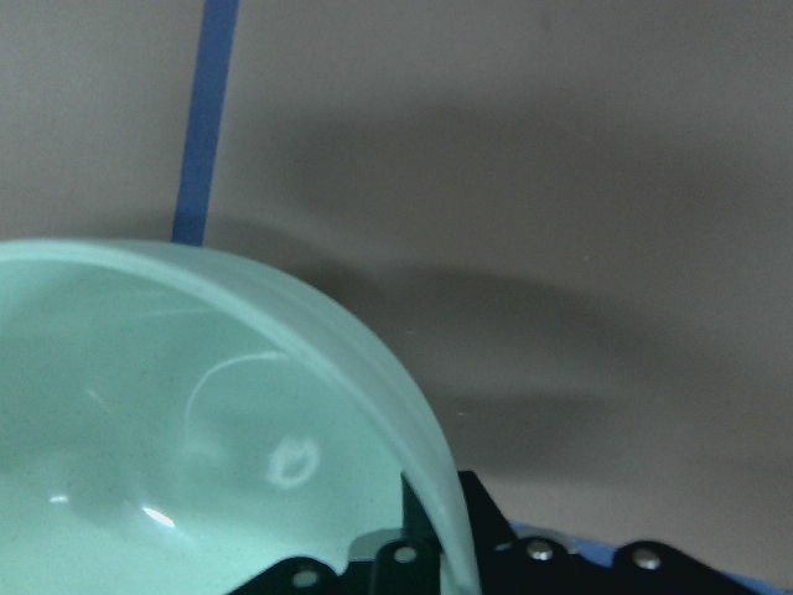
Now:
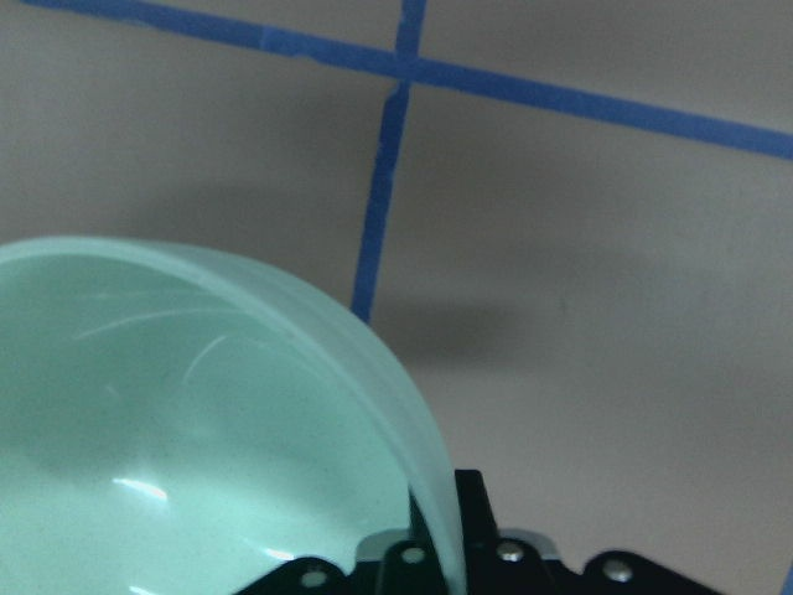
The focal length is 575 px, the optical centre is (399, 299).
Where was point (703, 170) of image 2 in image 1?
out of view
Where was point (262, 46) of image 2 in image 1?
out of view
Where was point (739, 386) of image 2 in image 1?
out of view
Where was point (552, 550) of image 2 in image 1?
on the gripper
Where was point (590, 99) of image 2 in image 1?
out of view
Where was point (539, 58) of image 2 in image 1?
out of view
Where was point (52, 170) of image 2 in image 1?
out of view
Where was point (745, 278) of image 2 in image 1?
out of view
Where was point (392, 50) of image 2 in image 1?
out of view
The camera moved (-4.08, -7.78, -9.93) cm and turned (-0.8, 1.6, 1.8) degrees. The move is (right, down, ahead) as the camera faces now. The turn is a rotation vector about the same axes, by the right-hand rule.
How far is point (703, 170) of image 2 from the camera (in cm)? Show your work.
In image 1: out of view, so can't triangulate
Depth: about 24.0 cm
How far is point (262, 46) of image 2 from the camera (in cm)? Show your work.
In image 1: out of view, so can't triangulate
Depth: about 23.7 cm
